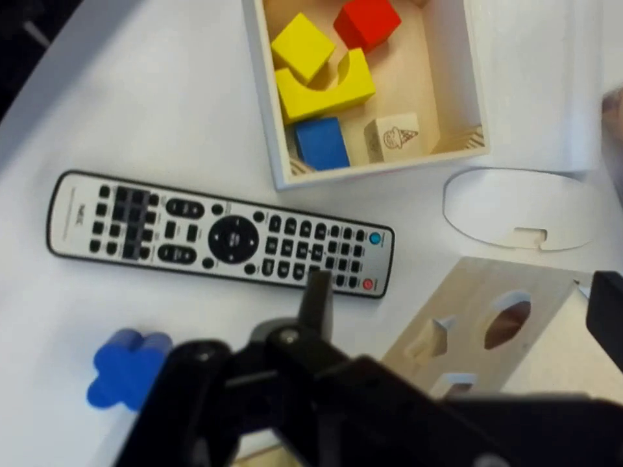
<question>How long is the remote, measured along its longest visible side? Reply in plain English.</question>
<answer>0.205 m, roughly.</answer>
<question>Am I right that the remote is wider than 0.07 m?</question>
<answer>no</answer>
